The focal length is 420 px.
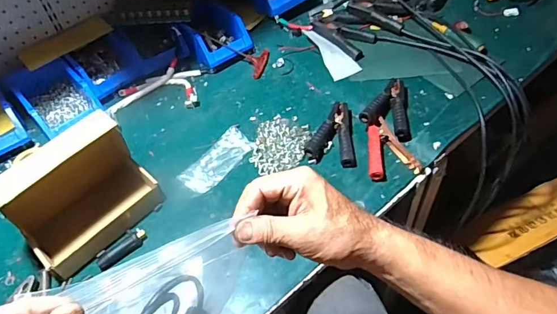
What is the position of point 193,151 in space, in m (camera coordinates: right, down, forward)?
(-0.159, -0.010, 0.791)

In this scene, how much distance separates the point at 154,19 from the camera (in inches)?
35.44

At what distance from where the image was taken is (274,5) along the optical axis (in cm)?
95.8

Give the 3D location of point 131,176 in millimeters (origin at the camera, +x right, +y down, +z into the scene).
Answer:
(-268, 36, 768)

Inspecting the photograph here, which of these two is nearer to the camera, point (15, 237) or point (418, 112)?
point (15, 237)

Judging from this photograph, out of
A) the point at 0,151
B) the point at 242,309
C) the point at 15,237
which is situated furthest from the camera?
the point at 0,151

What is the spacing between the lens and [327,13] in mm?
955

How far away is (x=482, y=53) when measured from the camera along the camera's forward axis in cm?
86.0

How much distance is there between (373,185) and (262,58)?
15.07 inches

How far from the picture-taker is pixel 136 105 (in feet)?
2.855

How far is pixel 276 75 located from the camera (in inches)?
35.52

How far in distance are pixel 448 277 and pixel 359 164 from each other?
0.388 m

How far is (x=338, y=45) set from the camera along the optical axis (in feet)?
2.999

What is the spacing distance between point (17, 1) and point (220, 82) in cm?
42.5

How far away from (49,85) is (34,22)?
130 millimetres

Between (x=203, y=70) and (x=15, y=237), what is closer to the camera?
(x=15, y=237)

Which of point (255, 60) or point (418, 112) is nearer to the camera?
point (418, 112)

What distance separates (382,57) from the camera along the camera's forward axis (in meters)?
0.894

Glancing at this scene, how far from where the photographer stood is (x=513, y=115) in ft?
2.703

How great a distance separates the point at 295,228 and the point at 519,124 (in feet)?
2.140

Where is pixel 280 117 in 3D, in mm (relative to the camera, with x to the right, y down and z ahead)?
(4, -77, 821)

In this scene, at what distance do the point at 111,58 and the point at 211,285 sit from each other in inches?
22.14

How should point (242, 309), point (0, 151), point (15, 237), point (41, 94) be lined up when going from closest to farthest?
point (242, 309) < point (15, 237) < point (0, 151) < point (41, 94)
